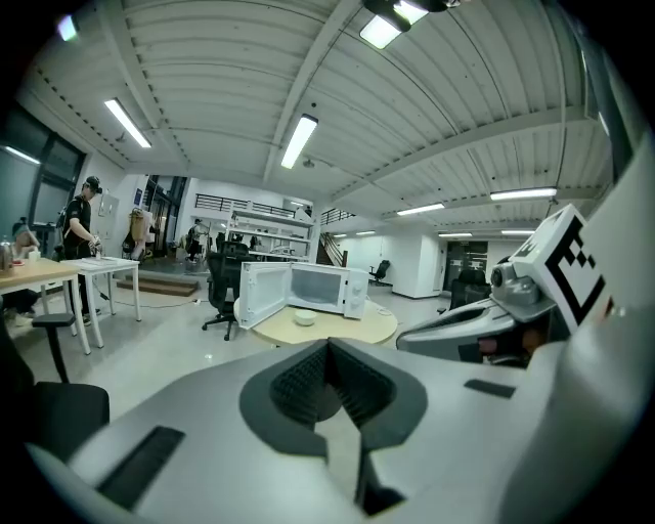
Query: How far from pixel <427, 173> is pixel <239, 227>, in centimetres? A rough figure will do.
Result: 389 cm
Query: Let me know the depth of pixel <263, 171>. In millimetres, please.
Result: 3111 mm
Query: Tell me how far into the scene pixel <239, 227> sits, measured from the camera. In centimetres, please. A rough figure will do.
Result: 298 cm
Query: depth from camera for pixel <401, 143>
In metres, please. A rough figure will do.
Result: 1.85 m
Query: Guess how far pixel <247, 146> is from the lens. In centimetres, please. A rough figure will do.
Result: 221 cm
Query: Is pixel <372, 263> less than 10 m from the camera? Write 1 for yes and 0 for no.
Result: 1
